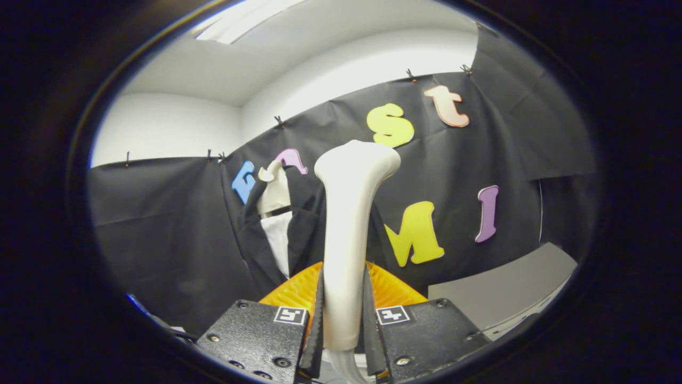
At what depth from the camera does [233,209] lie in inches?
38.87

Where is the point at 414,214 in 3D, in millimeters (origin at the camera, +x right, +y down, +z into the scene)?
(292, 99, 683)

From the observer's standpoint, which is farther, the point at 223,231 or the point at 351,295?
the point at 223,231

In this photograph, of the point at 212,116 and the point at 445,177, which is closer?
the point at 445,177

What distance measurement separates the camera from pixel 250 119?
137.4 centimetres

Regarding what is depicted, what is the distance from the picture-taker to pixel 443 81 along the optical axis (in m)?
0.600

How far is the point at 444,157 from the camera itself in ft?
2.123

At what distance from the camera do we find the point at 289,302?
0.249 feet

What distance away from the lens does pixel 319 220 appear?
33.7 cm

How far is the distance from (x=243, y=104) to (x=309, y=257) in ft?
7.217

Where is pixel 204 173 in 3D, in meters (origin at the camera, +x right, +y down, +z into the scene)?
(-0.989, -0.165, 0.888)

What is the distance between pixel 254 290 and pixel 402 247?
999 mm

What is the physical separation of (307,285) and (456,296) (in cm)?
49.3

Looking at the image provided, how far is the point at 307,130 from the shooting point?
0.870m

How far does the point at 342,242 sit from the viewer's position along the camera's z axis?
119 millimetres

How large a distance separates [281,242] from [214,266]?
0.836 m

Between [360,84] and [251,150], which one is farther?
[251,150]

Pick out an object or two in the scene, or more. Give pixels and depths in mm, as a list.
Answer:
- black jacket (298, 229): 332 mm
- garment steamer (349, 223): 125 mm
